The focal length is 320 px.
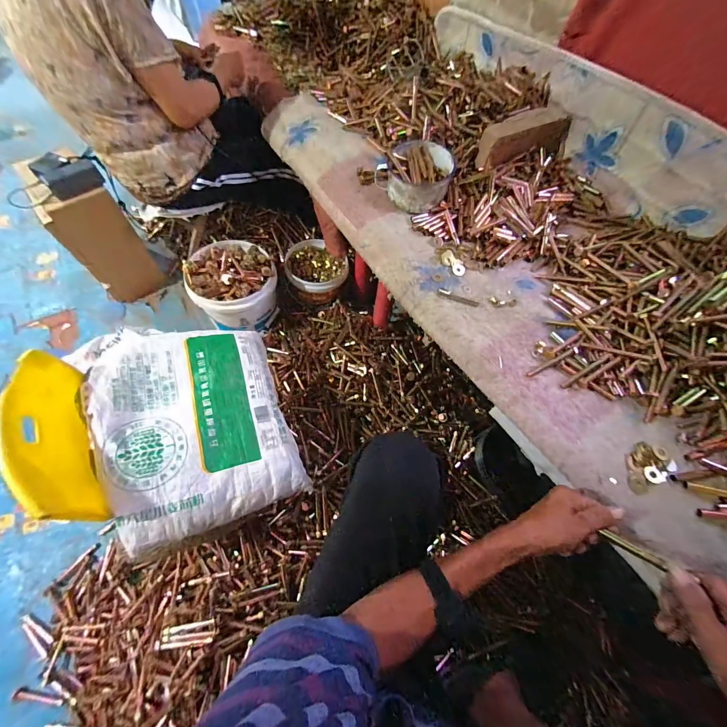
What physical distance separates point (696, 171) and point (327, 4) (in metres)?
1.342

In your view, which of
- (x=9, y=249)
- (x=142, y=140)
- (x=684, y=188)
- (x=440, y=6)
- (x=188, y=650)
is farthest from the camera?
(x=9, y=249)

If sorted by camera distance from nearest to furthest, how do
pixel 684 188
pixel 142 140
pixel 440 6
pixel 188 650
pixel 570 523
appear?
pixel 570 523
pixel 188 650
pixel 684 188
pixel 142 140
pixel 440 6

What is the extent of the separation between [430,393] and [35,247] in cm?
176.1

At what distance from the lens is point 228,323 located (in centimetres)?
101.4

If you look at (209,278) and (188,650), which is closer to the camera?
(188,650)

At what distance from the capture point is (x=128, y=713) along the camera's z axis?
62.9 centimetres

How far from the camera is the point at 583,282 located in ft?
2.141

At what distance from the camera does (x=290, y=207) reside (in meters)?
1.255

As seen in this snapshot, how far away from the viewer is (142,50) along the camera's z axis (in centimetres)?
69.3

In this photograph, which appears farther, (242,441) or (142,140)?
(142,140)

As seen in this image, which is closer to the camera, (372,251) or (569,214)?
(372,251)

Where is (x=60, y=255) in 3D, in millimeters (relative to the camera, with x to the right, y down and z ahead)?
(-1299, -465, 1361)

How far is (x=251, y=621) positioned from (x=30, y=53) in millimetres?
1298

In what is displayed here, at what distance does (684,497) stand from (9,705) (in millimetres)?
1422

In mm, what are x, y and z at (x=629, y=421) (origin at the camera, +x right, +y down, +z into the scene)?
(450, 99, 537)

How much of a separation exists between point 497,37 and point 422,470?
1.278 metres

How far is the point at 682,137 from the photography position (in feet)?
2.206

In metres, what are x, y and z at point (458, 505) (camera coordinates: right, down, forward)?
(0.238, 0.355, 0.797)

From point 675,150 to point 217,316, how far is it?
123.2 centimetres

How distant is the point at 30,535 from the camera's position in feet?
2.774

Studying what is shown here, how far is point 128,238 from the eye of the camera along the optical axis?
1.094 m

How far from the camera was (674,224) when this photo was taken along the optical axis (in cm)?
76.5
